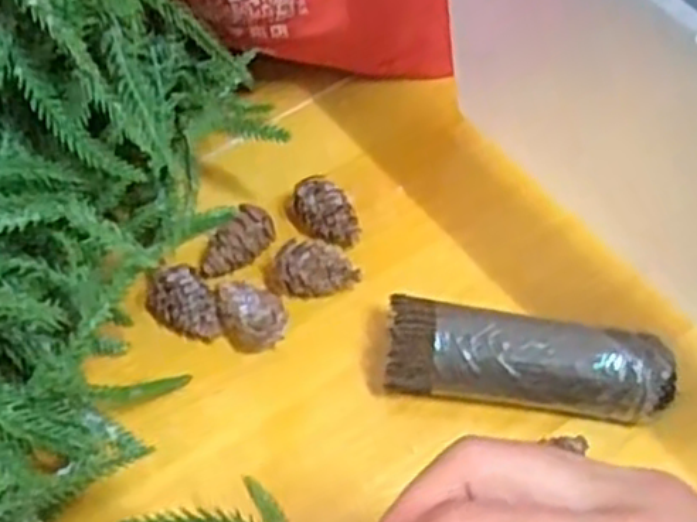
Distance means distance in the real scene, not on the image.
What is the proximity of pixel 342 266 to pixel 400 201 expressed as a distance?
0.05m

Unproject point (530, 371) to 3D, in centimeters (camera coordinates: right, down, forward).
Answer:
(7.0, 4.3, 36.4)

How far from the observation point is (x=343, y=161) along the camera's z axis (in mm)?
449

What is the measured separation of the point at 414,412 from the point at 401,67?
17.8 centimetres

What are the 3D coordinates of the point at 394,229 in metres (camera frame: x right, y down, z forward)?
(0.021, -0.014, 0.423)

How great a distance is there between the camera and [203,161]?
452 mm

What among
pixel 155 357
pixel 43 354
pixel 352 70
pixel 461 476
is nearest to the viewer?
pixel 461 476

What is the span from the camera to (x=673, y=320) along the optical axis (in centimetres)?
38.7

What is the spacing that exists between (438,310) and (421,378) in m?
0.03

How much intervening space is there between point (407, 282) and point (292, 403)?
71mm

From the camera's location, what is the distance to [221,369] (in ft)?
1.30

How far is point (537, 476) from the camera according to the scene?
216mm

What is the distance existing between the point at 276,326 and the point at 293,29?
13.5cm

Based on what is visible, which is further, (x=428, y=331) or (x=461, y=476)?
(x=428, y=331)

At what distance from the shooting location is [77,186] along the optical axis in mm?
365

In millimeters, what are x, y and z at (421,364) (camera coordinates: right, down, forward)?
(28, 40, 368)

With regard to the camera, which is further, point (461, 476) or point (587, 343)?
point (587, 343)

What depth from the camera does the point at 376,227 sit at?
1.393 ft

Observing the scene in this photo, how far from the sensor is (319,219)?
1.367 feet

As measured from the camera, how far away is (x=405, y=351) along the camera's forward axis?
1.212 feet

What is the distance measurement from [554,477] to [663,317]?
0.20 m

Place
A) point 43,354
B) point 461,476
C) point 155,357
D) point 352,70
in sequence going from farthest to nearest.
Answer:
point 352,70
point 155,357
point 43,354
point 461,476

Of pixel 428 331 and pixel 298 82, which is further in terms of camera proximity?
pixel 298 82
